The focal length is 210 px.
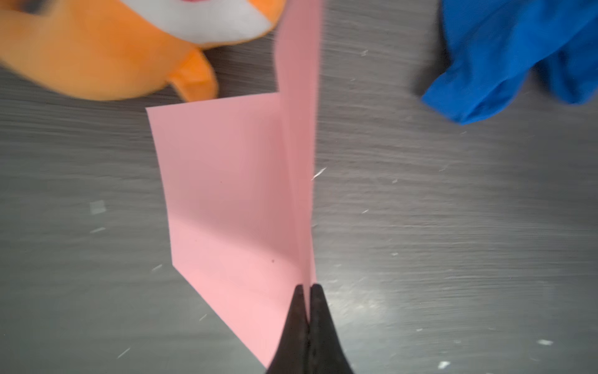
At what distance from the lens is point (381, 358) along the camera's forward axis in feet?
0.711

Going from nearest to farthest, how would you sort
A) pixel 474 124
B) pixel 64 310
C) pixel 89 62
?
pixel 89 62, pixel 64 310, pixel 474 124

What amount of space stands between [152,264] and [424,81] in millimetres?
308

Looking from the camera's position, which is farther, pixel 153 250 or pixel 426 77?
pixel 426 77

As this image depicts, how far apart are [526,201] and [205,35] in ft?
1.162

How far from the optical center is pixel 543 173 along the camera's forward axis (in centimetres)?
24.1

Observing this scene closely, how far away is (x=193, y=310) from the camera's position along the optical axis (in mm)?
190

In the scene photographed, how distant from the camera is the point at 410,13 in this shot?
0.701 feet

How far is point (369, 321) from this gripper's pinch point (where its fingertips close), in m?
0.161

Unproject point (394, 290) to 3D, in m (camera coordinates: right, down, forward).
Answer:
(0.092, 0.107, 0.217)

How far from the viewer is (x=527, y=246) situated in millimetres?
240

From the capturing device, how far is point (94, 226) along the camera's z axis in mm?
177

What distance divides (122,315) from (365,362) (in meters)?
0.232

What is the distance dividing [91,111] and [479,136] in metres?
0.373

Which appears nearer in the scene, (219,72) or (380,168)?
(219,72)

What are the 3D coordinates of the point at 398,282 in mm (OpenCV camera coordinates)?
(97, 100, 218)

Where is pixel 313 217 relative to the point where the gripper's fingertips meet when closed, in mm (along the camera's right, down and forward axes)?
(9, -16, 109)

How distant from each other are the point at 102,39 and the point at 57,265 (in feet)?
0.574

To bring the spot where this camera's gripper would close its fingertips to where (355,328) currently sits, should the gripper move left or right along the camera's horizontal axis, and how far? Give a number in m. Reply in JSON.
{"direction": "right", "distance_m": 0.052}

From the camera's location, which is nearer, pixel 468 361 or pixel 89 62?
pixel 89 62

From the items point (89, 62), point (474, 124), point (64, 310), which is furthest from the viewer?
point (474, 124)

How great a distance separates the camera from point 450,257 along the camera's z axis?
226mm

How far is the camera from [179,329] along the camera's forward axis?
18.8 centimetres

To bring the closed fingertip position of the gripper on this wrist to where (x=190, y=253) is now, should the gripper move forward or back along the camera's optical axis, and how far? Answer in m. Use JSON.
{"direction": "forward", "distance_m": 0.093}

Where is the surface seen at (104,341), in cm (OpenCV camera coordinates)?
(-17.3, 13.0, 18.0)

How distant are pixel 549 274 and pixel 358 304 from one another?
235mm

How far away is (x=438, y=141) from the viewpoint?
0.221 metres
